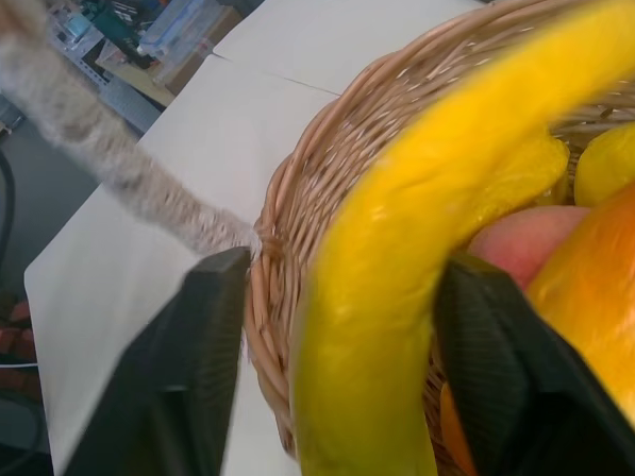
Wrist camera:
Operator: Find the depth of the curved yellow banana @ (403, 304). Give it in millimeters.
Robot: 81 mm
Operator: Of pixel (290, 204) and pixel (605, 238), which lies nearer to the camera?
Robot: Pixel (605, 238)
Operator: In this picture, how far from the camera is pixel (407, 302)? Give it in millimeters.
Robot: 81 mm
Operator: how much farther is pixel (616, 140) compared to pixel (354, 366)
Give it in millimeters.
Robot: 84 mm
